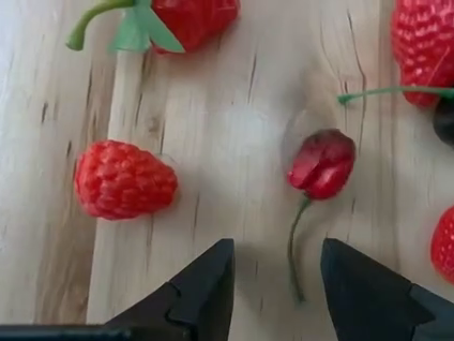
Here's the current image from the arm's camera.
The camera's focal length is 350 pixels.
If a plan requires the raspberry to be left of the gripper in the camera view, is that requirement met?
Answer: yes
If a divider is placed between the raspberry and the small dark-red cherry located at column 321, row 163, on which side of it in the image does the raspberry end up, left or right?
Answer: left
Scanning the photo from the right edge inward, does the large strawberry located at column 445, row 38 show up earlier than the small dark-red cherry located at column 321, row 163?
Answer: yes
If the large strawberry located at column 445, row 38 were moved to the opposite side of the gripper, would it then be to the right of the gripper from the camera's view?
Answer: no
